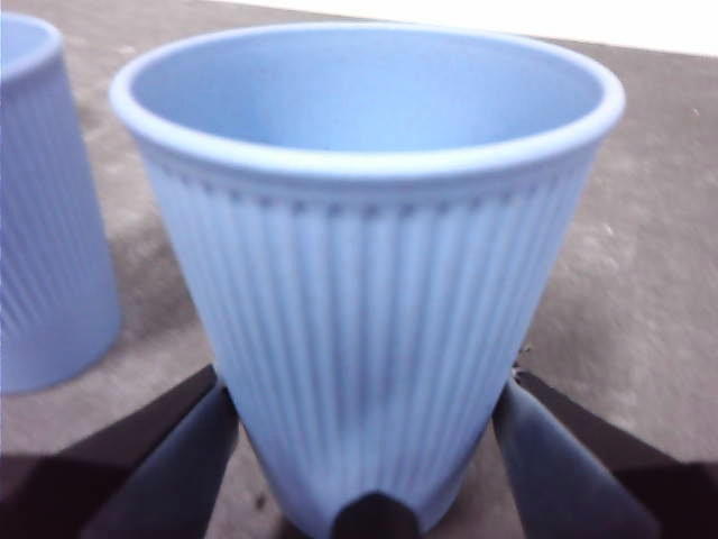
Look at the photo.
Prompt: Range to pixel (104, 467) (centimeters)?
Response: Maybe 7 cm.

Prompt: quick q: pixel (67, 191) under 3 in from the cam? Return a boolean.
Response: False

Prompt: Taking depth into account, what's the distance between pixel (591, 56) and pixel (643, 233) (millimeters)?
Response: roughly 274 mm

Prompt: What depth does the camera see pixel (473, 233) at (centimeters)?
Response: 6 cm from the camera.

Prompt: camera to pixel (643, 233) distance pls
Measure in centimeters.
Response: 25 cm or so.

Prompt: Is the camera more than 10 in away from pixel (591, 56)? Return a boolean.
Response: True

